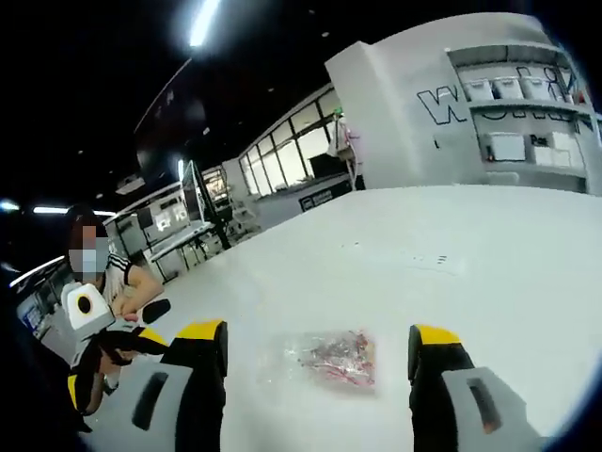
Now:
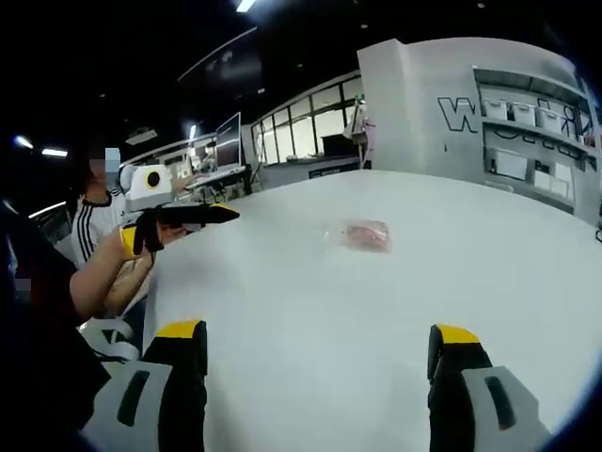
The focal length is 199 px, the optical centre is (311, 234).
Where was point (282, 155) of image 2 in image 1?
[273, 185]
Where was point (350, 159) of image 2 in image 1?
[340, 178]
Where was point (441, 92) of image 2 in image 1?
[419, 86]
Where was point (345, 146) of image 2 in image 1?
[333, 164]
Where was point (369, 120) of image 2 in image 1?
[351, 132]
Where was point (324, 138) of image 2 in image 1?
[311, 160]
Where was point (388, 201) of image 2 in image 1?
[383, 247]
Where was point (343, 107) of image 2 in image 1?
[324, 124]
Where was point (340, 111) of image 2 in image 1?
[321, 129]
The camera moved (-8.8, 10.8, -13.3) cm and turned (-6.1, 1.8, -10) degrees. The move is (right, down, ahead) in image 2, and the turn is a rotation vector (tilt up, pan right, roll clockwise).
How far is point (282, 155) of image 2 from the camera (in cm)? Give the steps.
Match in image 1: (273, 185)
Lens distortion: small
With the camera's turn undone = (273, 185) rotated by (6.1, -1.8, 10) degrees = (276, 155)
Shift in x = 276 − 282 = -6 px, too small to triangulate
Estimated depth ≈ 516.7 cm
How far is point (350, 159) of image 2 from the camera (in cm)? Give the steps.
Match in image 1: (340, 178)
Lens distortion: small
With the camera's turn undone = (340, 178) rotated by (6.1, -1.8, 10) degrees = (346, 160)
Shift in x = 346 − 350 = -4 px, too small to triangulate
Estimated depth ≈ 265.9 cm
